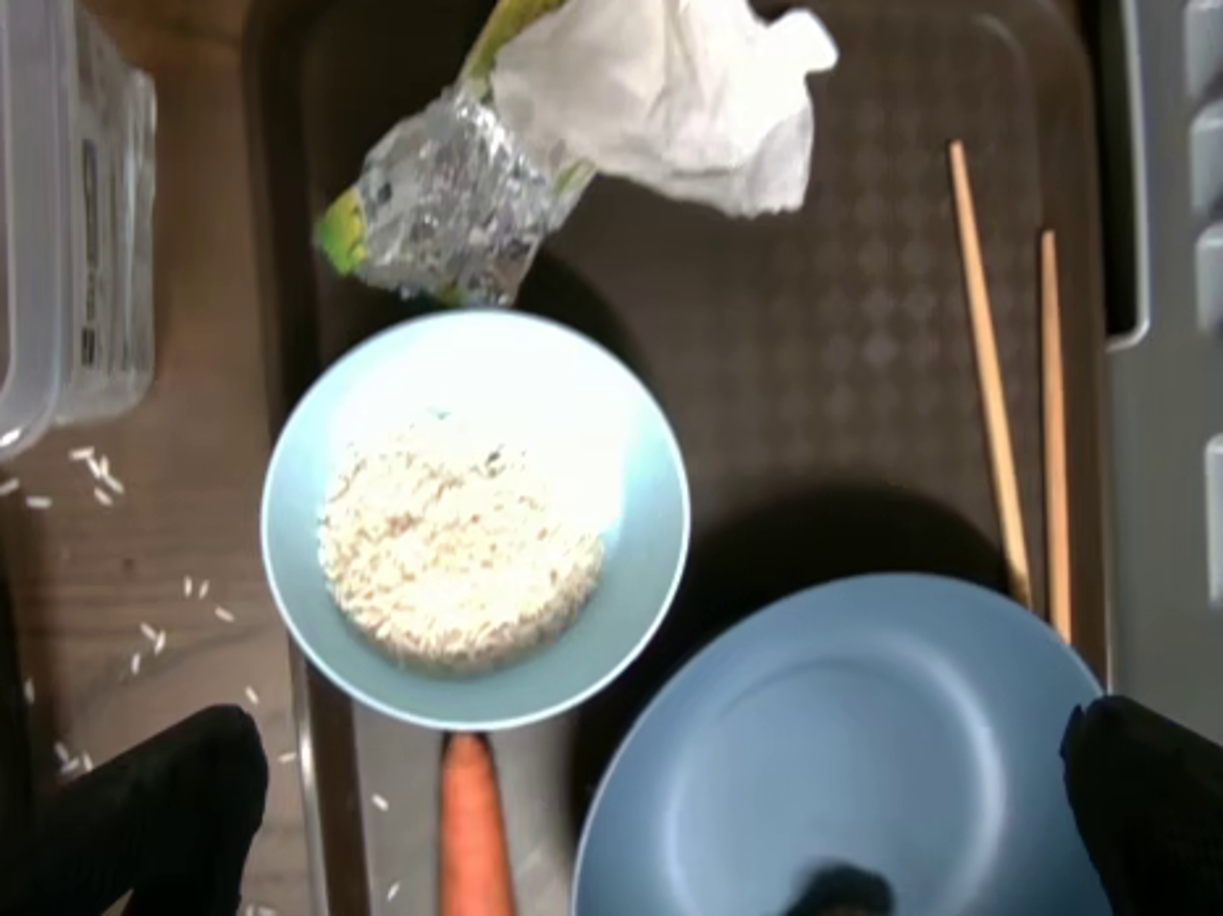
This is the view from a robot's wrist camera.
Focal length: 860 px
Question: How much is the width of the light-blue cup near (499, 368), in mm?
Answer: 119 mm

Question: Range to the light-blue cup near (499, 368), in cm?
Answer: 26 cm

